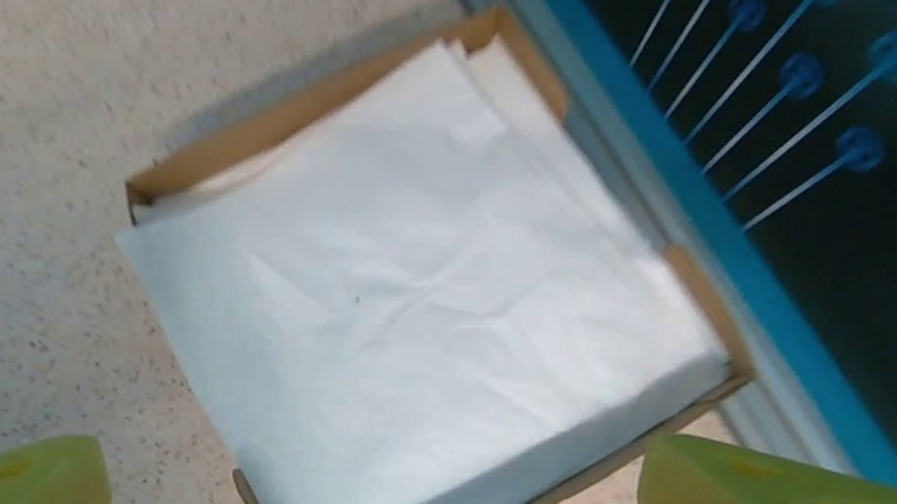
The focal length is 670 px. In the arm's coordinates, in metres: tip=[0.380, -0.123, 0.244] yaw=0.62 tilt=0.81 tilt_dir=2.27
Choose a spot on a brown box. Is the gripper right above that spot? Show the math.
Brown box: pixel (236, 143)
Where the gripper would land: (408, 467)
Gap right in the image ≈ -0.079 m
Gap up in the image ≈ 0.149 m
Image right, in the arm's axes = (cos(yaw), sin(yaw)) = (cos(0.62), sin(0.62)) = (0.814, 0.581)
Image up, in the arm's axes = (-sin(yaw), cos(yaw)) = (-0.581, 0.814)
Move = gap right · image right + gap up · image up = -0.079 · (0.814, 0.581) + 0.149 · (-0.581, 0.814) = (-0.151, 0.075) m
Target = tip + move = (0.380, -0.123) + (-0.151, 0.075) = (0.229, -0.048) m
Distance to move = √((-0.151)² + 0.075²) = 0.169 m
Lined up (within 0.02 m)? 0.169 ≥ 0.02, so no
